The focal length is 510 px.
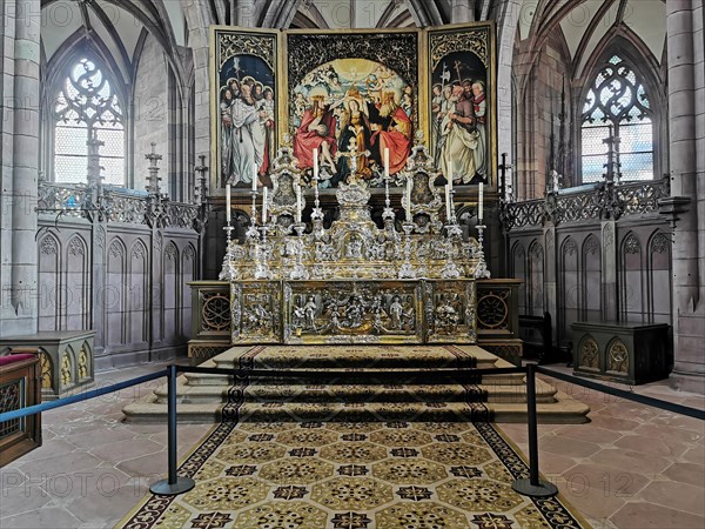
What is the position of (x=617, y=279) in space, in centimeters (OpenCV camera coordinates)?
(494, 27, 958)

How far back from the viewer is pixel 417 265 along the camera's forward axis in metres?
8.05

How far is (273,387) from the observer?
6418 mm

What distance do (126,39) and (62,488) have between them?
1740cm

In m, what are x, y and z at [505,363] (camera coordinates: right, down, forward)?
(2.08, 1.34, 6.96)

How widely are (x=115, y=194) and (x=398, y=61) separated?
5.99 meters

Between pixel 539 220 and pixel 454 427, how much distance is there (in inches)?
261

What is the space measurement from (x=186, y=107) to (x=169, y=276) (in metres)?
8.12

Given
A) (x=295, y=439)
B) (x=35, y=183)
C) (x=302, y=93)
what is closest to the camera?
(x=295, y=439)

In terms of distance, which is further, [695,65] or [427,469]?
[695,65]

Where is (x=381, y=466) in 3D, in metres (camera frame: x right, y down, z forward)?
(0.25, 1.77, 4.51)

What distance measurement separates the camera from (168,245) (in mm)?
10914

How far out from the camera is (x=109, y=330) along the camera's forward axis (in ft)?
32.8

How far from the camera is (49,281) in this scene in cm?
920

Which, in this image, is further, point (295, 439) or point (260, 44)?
point (260, 44)

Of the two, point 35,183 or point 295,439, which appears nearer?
point 295,439

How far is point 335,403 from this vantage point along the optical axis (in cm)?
618

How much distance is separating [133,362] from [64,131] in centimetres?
1126

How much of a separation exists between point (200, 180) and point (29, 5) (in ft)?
14.5

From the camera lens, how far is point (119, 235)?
10.1 m

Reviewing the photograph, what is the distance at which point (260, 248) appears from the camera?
8.22m

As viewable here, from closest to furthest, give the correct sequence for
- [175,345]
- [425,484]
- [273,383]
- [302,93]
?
1. [425,484]
2. [273,383]
3. [302,93]
4. [175,345]

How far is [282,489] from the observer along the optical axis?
4039mm
